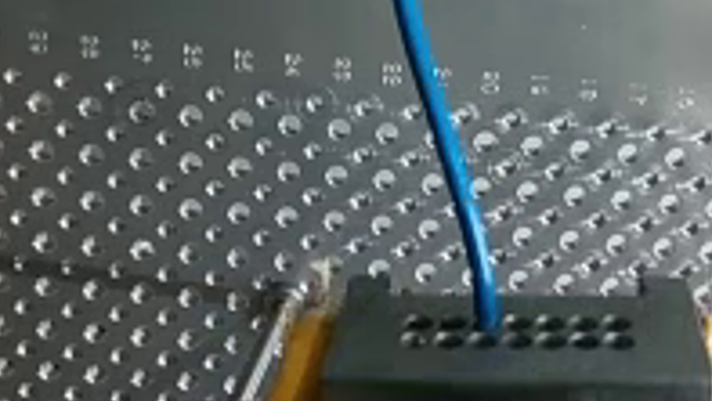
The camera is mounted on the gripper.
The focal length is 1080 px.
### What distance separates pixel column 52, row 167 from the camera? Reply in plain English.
In camera coordinates, pixel column 52, row 167 has a depth of 47.0 centimetres.

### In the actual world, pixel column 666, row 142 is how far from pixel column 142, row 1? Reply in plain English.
The direct distance between pixel column 666, row 142 and pixel column 142, row 1 works out to 21.7 centimetres.

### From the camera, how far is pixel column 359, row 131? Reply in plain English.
Measured from the camera, pixel column 359, row 131 is 44.9 centimetres away.

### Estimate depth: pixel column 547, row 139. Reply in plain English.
The distance between the lens and pixel column 547, row 139 is 44.0 centimetres.

